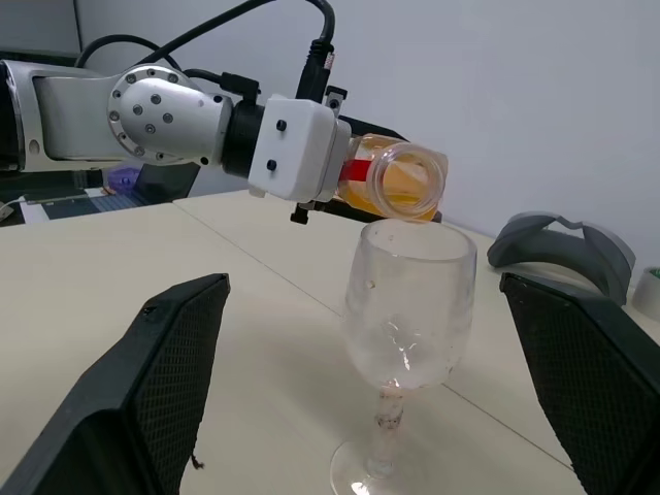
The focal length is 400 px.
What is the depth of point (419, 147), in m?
0.202
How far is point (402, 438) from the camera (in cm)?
30.3
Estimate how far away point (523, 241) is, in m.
0.562
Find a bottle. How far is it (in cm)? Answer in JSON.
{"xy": [396, 183], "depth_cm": 20.6}
